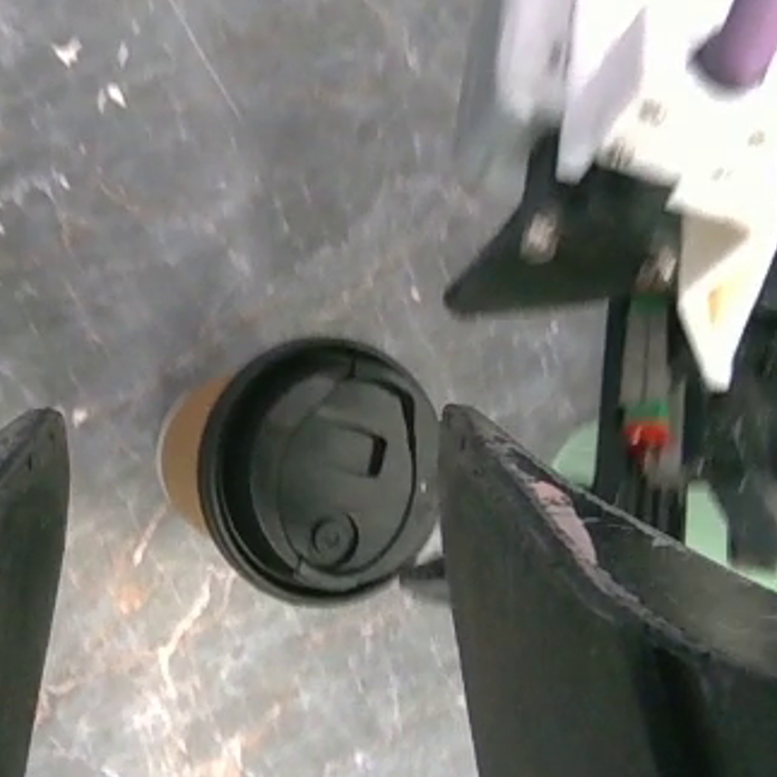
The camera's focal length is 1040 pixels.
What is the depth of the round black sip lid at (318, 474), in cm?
33.3
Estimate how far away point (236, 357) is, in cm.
43.3
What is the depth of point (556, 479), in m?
0.114
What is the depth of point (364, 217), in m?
0.463
